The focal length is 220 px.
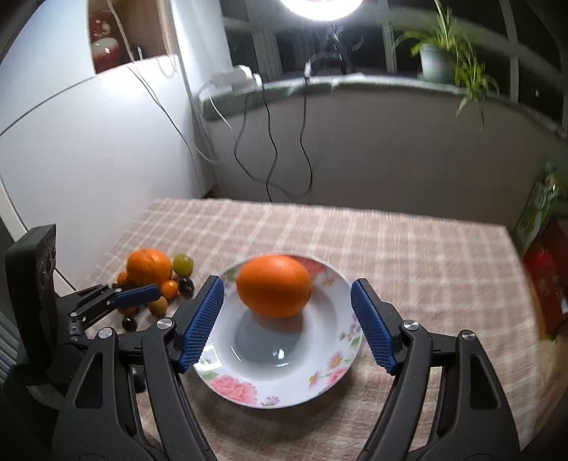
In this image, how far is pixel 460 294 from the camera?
195mm

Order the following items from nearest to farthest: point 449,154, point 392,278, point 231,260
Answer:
point 392,278 → point 231,260 → point 449,154

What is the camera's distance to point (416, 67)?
31.42 inches

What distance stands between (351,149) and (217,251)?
1.443ft

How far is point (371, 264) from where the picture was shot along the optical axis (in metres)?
0.265

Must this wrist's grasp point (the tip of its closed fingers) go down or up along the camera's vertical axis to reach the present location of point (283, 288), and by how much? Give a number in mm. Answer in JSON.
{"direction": "down", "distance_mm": 22}

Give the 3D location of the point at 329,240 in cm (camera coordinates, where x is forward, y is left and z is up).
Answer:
(31.1, -6.3, -2.4)

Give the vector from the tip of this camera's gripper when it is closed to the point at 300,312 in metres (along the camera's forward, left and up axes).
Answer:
(0.095, -0.015, -0.060)

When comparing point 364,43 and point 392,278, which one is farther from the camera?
point 364,43

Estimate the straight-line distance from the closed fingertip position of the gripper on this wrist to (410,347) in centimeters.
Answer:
8.3

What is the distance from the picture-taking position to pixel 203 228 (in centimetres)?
38.4

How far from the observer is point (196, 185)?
0.710 metres

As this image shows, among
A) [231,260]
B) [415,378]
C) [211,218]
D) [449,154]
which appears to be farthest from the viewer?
[449,154]

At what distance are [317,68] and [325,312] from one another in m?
0.634

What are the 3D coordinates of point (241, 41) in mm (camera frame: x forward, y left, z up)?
(873, 243, 1009)

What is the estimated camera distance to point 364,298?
3.74 inches

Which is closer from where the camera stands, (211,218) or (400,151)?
(211,218)

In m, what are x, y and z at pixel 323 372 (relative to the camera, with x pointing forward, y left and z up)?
(0.154, -0.032, -0.127)

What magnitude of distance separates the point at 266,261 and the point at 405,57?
1297 mm

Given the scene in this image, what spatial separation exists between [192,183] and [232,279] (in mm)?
549

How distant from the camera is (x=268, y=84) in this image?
525 mm

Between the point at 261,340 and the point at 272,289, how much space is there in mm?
67

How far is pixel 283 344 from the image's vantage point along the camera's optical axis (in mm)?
200

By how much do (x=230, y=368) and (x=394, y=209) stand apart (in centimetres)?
62.5

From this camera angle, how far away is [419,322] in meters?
0.189

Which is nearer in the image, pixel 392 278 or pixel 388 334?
pixel 388 334

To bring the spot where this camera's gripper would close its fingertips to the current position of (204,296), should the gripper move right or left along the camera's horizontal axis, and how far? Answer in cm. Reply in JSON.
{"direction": "left", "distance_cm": 3.8}
